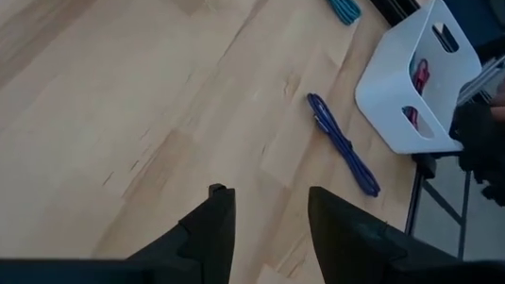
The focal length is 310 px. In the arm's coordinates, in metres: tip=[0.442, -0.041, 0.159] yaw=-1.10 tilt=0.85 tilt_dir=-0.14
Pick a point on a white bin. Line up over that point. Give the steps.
White bin: at (392, 75)
Where the gripper would land: (146, 227)
Offset right in the picture ≈ 0.261 m
Offset up in the picture ≈ 0.186 m
Picture right, in the arm's axes = (cos(yaw), sin(yaw)) = (cos(-1.10), sin(-1.10)) = (0.454, -0.891)
Picture up, in the arm's axes = (-sin(yaw), cos(yaw)) = (0.891, 0.454)
Move = offset right × picture right + offset up × picture up = 0.261 × (0.454, -0.891) + 0.186 × (0.891, 0.454) = (0.284, -0.148) m
Goal = tip + move = (0.442, -0.041) + (0.284, -0.148) = (0.726, -0.189) m
Distance to move = √(0.284² + (-0.148)²) = 0.320 m
Already lined up (within 0.02 m)? 0.320 ≥ 0.02, so no
